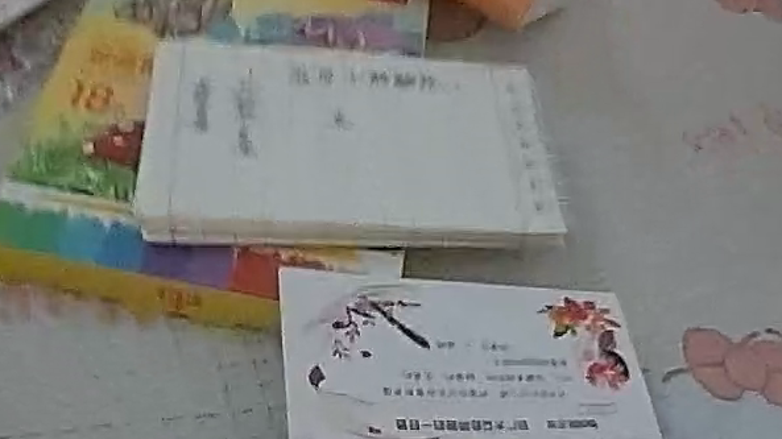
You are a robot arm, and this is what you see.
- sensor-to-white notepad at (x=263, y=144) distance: 249 millimeters
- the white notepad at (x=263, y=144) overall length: 134 millimeters
